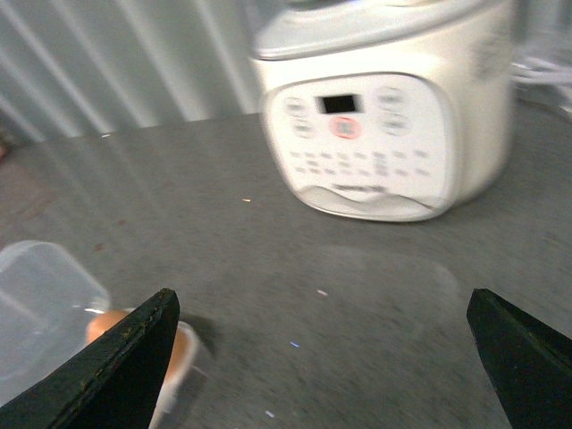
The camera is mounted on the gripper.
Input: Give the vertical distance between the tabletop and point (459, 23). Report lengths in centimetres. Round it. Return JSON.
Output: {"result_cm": 16}
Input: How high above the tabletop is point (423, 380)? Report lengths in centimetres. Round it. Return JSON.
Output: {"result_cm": 0}
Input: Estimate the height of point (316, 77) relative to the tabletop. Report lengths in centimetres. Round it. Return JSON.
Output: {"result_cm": 15}
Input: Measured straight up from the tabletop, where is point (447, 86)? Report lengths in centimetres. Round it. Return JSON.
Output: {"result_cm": 13}
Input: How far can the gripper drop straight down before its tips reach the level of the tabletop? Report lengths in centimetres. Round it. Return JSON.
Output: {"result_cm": 16}
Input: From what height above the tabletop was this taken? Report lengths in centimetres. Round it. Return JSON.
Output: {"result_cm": 24}
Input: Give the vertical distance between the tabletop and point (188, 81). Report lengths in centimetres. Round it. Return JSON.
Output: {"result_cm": 8}
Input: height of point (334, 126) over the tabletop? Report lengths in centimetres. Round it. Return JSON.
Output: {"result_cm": 11}
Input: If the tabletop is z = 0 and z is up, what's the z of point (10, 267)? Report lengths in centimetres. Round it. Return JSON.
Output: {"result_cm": 13}
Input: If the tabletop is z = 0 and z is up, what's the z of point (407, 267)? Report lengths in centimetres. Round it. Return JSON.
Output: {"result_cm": 0}
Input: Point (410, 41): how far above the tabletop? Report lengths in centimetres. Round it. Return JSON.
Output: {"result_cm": 16}
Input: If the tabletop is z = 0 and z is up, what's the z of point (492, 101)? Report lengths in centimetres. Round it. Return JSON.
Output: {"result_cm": 9}
